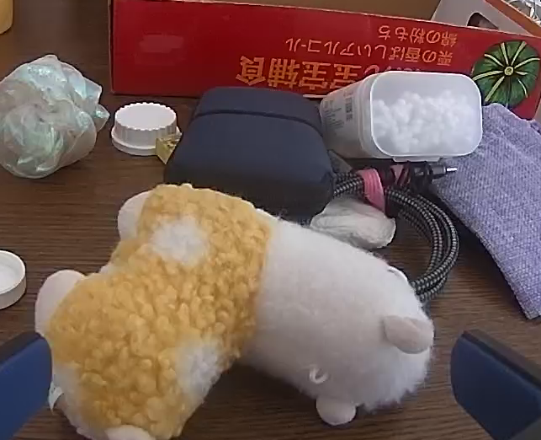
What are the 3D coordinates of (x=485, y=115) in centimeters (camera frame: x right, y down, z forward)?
(13.4, -6.4, 37.2)

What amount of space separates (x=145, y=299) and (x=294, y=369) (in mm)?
56

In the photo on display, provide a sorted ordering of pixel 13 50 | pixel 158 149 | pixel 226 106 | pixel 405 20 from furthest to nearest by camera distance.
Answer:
pixel 13 50 > pixel 405 20 > pixel 158 149 > pixel 226 106

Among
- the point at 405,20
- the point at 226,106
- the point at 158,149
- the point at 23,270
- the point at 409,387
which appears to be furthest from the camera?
the point at 405,20

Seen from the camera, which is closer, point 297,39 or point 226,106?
point 226,106

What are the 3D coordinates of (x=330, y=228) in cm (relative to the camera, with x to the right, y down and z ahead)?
(2.9, 0.4, 30.2)

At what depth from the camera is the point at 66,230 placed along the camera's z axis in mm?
292

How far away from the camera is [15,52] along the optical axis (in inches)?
18.91

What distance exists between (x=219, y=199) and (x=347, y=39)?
23.5cm

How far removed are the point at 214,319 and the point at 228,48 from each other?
258 mm

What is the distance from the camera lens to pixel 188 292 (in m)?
0.192

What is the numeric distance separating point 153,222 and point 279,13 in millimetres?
237

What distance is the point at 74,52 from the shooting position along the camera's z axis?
0.490 m

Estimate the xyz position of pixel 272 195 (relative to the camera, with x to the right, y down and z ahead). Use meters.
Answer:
(0.001, -0.010, 0.257)

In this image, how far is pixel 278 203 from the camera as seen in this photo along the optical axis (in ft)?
0.845

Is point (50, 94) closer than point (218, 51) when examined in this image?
Yes

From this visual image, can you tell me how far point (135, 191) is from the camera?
327 millimetres

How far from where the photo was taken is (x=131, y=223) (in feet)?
0.700

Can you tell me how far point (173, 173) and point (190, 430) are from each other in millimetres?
107

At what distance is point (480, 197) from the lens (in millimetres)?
316

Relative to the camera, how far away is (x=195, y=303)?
0.192 meters

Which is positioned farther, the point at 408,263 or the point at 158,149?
the point at 158,149

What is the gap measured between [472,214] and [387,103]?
0.072m
